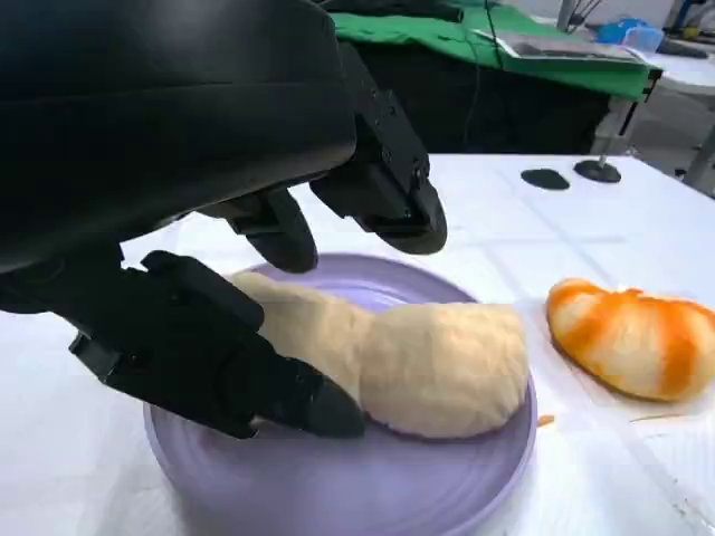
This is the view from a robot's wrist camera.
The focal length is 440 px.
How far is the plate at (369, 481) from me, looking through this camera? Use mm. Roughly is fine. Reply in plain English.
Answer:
Its depth is about 202 millimeters.
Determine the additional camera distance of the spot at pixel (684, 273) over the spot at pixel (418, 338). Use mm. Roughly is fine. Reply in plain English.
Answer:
Estimated 173 millimeters.
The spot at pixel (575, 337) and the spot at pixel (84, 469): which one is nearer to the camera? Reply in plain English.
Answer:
Pretty sure it's the spot at pixel (84, 469).
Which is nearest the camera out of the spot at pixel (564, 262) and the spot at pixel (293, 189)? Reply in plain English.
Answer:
The spot at pixel (564, 262) is closer to the camera.
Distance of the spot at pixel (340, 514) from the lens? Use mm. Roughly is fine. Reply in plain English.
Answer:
Roughly 189 millimeters from the viewpoint.
